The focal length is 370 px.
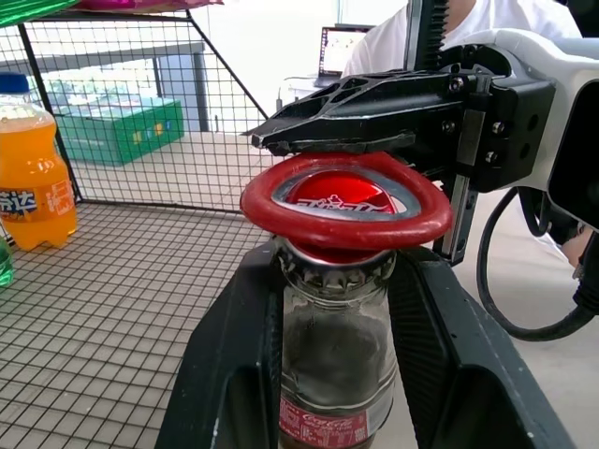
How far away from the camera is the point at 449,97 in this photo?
115 mm

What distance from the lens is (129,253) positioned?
0.362m

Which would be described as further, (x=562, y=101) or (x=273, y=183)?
(x=562, y=101)

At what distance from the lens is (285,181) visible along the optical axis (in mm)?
78

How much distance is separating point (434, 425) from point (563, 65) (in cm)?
11.5

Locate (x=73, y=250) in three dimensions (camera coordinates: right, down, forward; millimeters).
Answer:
(-227, 23, 368)

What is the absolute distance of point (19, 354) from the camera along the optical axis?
252mm

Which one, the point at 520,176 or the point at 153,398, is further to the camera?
the point at 153,398

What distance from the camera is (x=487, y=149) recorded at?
11.7cm

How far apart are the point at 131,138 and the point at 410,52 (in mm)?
532

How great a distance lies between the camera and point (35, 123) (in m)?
0.325

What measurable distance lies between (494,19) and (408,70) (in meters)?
0.835

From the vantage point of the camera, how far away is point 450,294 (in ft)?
0.225

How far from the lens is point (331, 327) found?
8.8 centimetres

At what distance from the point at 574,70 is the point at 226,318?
12.4cm

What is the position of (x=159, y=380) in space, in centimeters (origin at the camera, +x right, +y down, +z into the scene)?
(-8.9, 9.8, 23.4)

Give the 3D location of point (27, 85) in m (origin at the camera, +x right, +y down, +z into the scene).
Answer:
(-0.230, -0.120, 0.309)

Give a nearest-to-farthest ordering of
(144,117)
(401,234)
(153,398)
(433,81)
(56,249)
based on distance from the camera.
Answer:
(401,234), (433,81), (153,398), (56,249), (144,117)

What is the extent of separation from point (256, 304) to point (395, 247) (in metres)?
0.026

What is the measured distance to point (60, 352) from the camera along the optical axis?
254 millimetres

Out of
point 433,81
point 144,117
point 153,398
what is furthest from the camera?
point 144,117

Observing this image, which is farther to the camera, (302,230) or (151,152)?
(151,152)

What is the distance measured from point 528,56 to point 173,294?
0.930 feet
